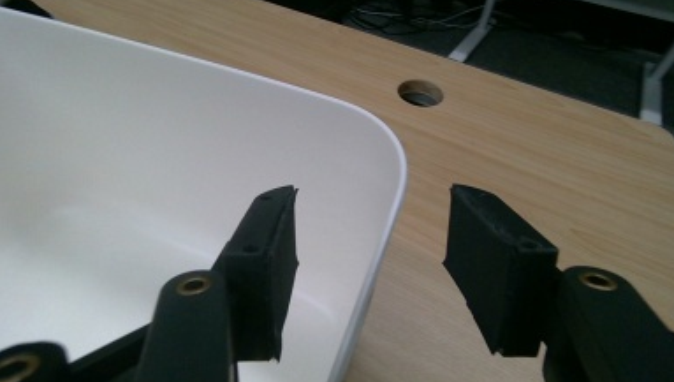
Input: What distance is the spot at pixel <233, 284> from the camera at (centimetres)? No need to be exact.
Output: 7 cm
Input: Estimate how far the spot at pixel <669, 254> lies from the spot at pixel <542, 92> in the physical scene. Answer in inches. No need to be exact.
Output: 8 in
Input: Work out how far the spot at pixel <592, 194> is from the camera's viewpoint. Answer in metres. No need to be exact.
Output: 0.33 m
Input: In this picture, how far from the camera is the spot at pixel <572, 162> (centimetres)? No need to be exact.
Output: 36 cm
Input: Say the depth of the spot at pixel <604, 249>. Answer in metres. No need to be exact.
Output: 0.30 m
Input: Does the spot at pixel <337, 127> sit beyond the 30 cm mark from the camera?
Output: no
